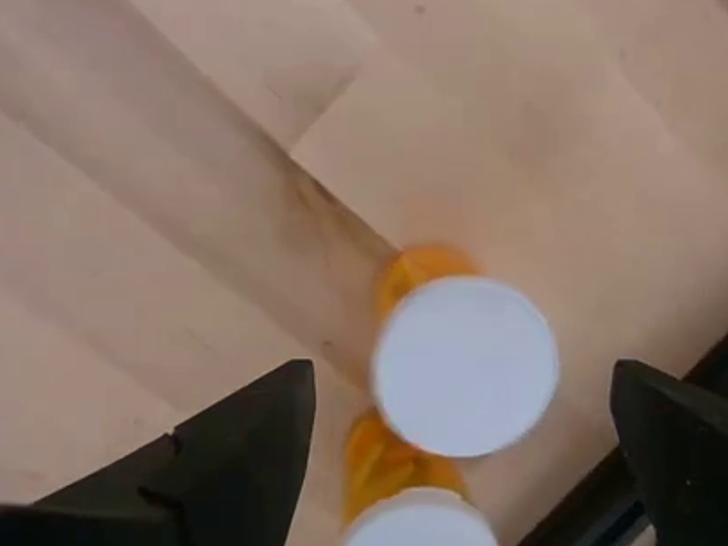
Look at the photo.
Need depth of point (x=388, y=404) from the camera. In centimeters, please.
13.2 centimeters.
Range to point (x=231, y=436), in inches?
2.9 inches.
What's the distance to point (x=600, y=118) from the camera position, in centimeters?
18.4 centimeters.
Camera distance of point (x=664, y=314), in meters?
0.201 meters.
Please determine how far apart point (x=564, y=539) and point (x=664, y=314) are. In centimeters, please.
9.0 centimeters.
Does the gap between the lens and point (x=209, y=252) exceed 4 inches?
Yep.
